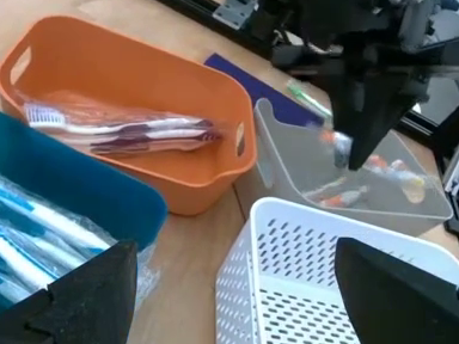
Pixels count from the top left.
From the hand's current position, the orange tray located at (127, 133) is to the left.
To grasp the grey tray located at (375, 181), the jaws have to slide right.
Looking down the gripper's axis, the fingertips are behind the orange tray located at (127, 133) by 0.242 meters.
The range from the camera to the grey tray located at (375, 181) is 0.430 meters.
